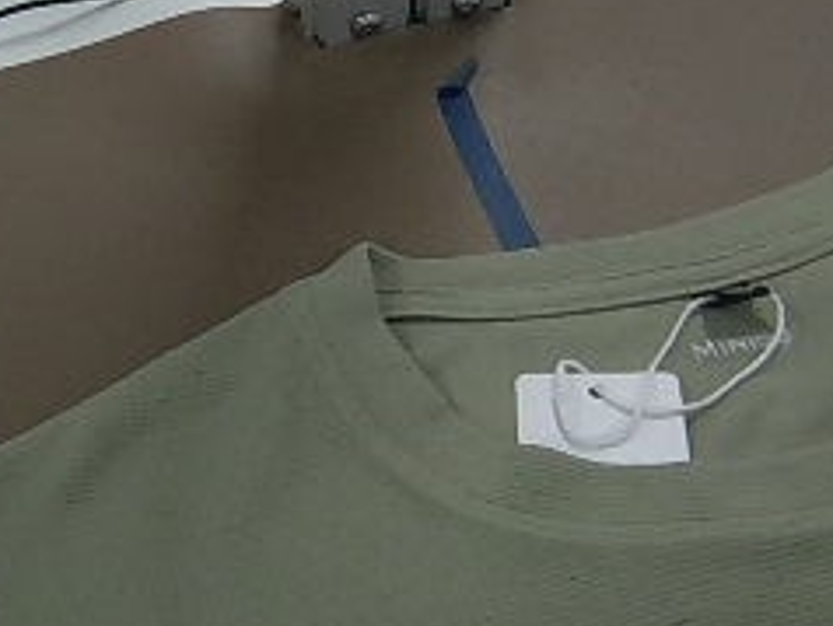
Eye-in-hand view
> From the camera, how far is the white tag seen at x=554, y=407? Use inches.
About 16.1 inches.
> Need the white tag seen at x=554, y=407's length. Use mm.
About 40 millimetres.
